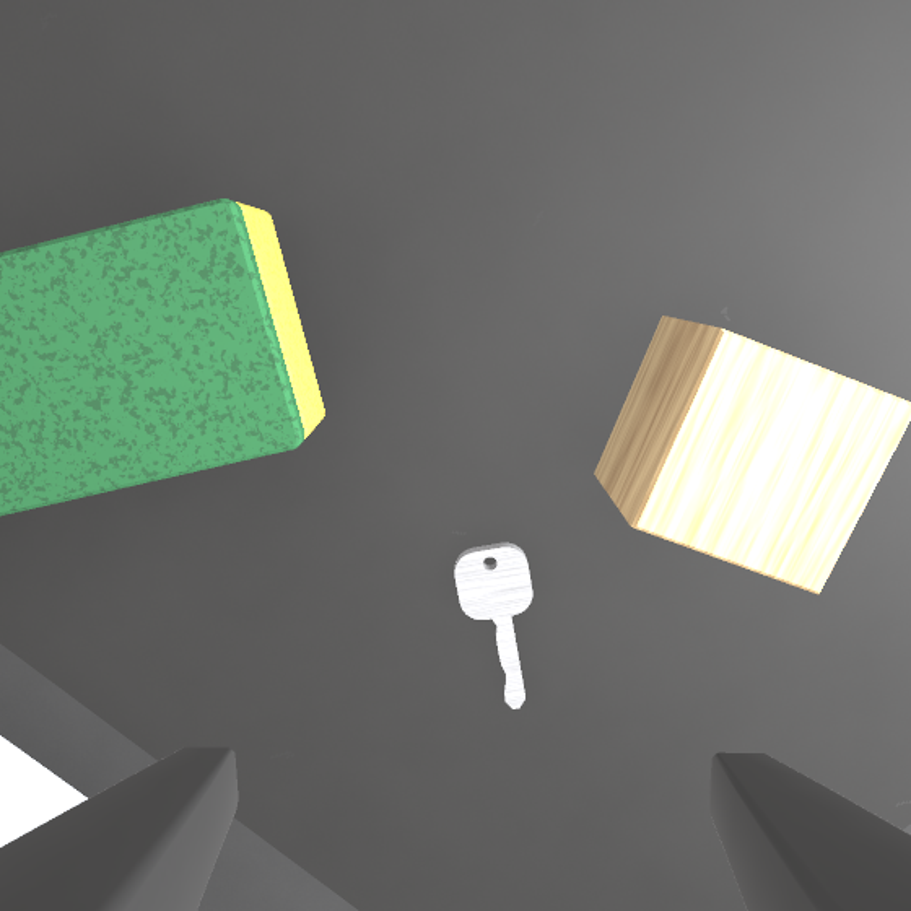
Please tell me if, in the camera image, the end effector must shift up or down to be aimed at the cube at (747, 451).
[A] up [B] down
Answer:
A
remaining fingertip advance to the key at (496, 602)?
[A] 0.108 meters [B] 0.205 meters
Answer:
A
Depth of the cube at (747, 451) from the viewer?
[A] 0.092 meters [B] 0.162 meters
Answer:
B
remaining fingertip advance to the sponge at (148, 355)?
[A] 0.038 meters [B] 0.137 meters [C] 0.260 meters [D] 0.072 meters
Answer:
D
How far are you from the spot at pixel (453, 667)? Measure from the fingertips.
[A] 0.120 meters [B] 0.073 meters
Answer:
A
